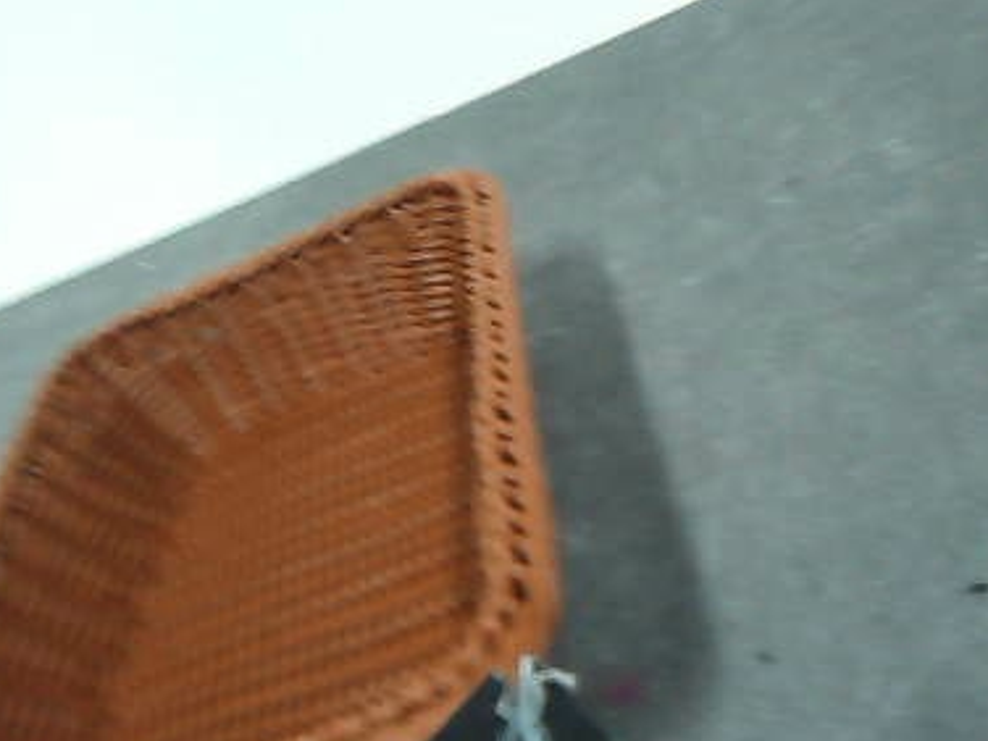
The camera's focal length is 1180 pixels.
- L/R offset from the jaws to the basket near (258, 542) (inches; count right as positive): -3.7
- the basket near (258, 542) depth along approach from the jaw tips (inches): 10.3
